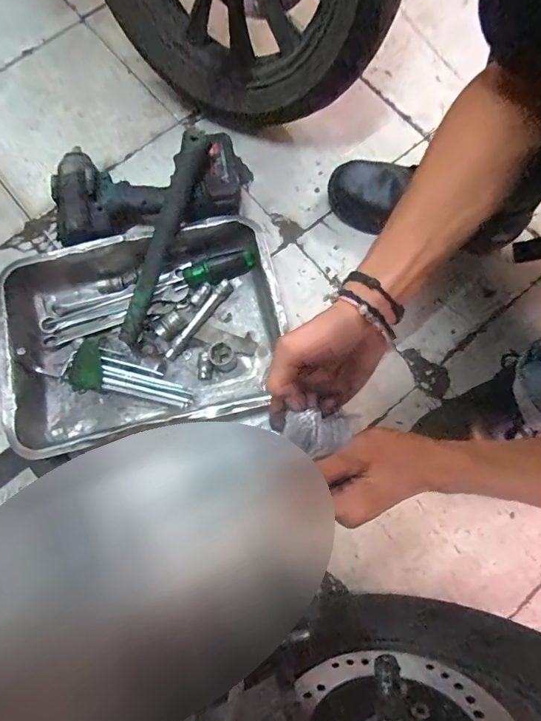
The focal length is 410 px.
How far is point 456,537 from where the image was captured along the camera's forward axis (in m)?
0.557

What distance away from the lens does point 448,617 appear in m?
0.446

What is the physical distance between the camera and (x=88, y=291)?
0.633 m

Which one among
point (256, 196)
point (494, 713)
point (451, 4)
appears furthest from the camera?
point (451, 4)

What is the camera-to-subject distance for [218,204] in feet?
2.025

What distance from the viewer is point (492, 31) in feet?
1.095

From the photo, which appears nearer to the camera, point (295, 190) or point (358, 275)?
point (358, 275)

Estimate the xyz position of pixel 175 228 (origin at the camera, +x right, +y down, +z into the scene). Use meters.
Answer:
(-0.139, -0.193, 0.606)

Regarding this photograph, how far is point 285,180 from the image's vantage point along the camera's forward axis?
2.292 feet

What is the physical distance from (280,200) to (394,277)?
0.396 meters

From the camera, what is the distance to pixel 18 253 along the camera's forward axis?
66.7 centimetres

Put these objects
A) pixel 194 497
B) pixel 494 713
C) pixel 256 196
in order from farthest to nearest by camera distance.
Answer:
pixel 256 196 > pixel 194 497 > pixel 494 713

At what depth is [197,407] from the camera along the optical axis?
0.588m

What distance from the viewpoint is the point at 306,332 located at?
0.334 metres

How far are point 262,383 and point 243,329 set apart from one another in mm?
89

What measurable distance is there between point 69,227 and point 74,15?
0.486m

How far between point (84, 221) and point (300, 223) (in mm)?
328

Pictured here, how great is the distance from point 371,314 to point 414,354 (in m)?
0.316

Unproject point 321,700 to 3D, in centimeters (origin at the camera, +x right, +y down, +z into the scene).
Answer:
(4.0, 27.1, 32.1)

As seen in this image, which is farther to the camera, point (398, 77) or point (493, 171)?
point (398, 77)

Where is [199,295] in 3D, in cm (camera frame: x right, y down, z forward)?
(-10.9, -9.9, 62.9)

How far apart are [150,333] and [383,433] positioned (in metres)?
0.405

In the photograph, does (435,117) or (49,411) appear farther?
(435,117)
